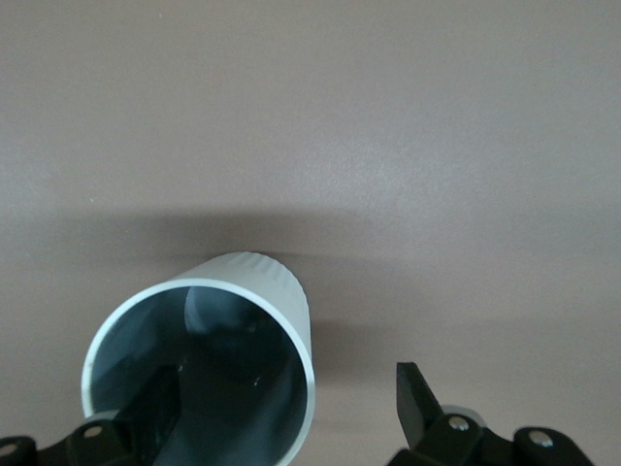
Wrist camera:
distance the surface at <495, 51> and the surface at <480, 198> about 81 millimeters
How far is the surface at <340, 261> from me, looking through this camera? about 216 millimeters
Is the surface at <521, 404> less than 140 millimeters out from the lens? no
Along the viewing direction, how far away is the surface at <206, 430>? about 167 millimeters
